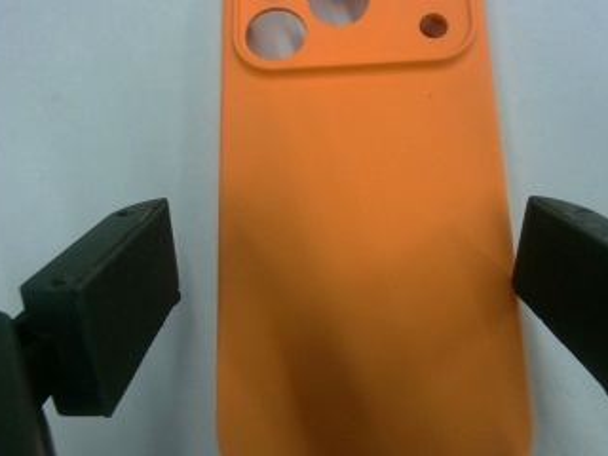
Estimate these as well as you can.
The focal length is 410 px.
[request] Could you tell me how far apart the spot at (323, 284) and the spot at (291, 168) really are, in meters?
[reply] 0.031 m
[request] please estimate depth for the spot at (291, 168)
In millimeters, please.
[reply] 108 mm
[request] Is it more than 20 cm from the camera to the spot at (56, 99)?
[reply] No
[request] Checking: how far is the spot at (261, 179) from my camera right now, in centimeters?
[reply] 10.8 cm
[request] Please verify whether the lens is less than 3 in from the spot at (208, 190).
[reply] No
